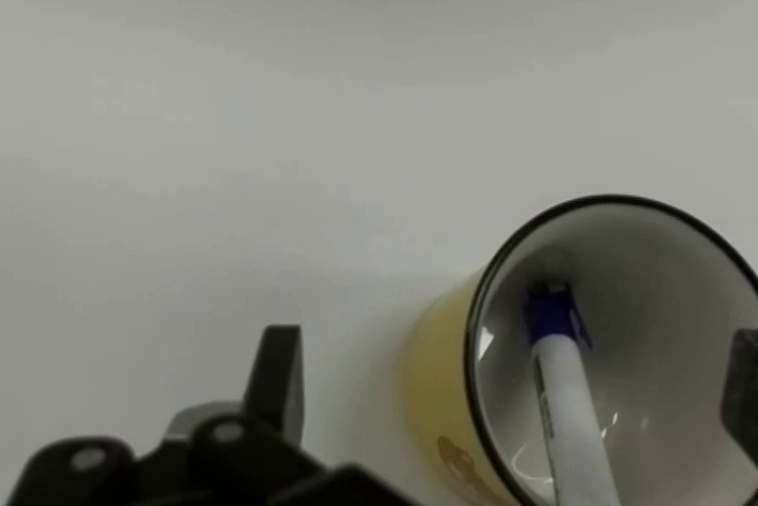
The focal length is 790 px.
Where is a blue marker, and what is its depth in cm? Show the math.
Location: (574, 421)
Opposite edges: (540, 412), (593, 403)
Size in the image = √((593 - 540)² + (412 - 403)²) = 54 px
Actual size ≈ 1.4 cm
Depth = focal length × actual size / size in the image = 790 × 1.4 / 54 = 20.5 cm
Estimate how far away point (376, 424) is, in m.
0.272
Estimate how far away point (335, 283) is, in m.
0.280
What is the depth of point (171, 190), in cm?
27.5
